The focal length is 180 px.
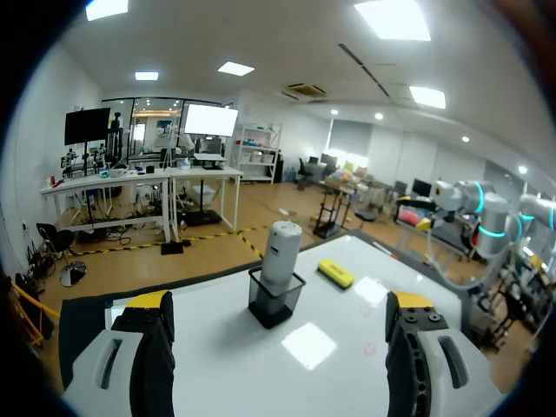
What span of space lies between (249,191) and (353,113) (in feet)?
11.431

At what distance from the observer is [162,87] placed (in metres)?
3.331

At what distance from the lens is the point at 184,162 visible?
1.720 meters

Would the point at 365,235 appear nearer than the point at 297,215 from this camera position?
Yes

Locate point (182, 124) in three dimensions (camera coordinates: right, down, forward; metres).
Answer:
(-2.968, -2.673, 4.395)

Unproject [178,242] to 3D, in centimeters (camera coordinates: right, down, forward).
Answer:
(-110.5, 29.8, 172.9)

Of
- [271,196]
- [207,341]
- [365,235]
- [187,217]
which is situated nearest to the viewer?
[207,341]

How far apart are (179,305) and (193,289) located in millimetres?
56

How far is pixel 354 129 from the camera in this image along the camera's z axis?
471.3 centimetres

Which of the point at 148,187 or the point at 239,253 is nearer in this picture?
the point at 239,253

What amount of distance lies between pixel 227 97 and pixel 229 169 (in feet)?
13.138

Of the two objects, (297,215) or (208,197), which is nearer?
(208,197)

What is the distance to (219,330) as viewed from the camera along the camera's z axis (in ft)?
0.898

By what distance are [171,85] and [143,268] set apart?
4.792 metres

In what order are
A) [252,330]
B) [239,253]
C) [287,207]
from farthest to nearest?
1. [287,207]
2. [239,253]
3. [252,330]

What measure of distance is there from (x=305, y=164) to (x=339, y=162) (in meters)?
1.086

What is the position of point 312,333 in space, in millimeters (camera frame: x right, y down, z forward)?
(59, 233, 306)

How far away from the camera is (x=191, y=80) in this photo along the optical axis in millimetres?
3206

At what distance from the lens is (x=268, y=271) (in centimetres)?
27.9

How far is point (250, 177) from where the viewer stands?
4.764m

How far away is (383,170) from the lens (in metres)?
4.395

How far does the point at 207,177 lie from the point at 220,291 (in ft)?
5.029

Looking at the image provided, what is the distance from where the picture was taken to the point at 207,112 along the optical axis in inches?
69.28
